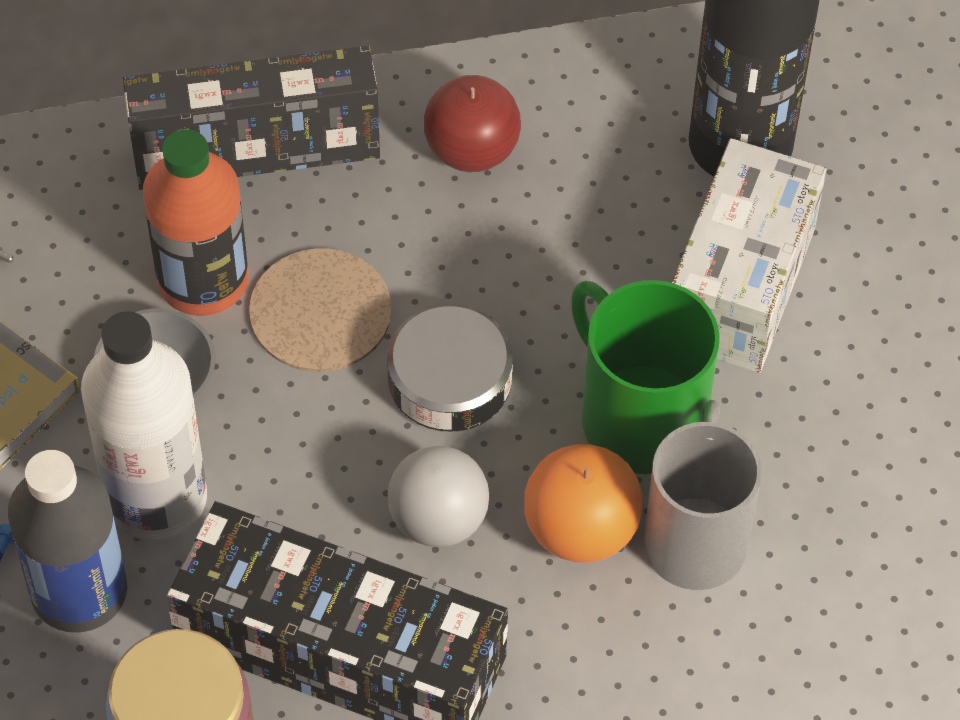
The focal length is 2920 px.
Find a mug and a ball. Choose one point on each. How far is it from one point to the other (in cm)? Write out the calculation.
Mug: pixel (647, 355), depth ≈ 199.3 cm
Ball: pixel (438, 496), depth ≈ 188.6 cm
Gap in the image plane ≈ 16.8 cm
Depth gap = 199.3 - 188.6 = 10.7 cm
Total distance = sqrt(gap in the image plane^2 + depth gap^2) = sqrt(16.8^2 + 10.7^2) = 19.9 cm
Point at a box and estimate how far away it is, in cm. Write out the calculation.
Location: (262, 111)
Opposite edges: (130, 133), (377, 101)
Size in pixels = sqrt((377 - 130)^2 + (133 - 101)^2) = 249 px
Real size ≈ 17.3 cm
Distance from the camera = focal length * real size / size in pixels = 2920 * 17.3 / 249 = 202.9 cm
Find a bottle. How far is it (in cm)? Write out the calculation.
Location: (144, 431)
Opposite edges: (90, 434), (195, 417)
Size in pixels = sqrt((195 - 90)^2 + (434 - 417)^2) = 106 px
Real size ≈ 6.6 cm
Distance from the camera = focal length * real size / size in pixels = 2920 * 6.6 / 106 = 181.8 cm
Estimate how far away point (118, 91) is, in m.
2.716
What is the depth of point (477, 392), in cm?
195.8
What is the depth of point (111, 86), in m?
2.707
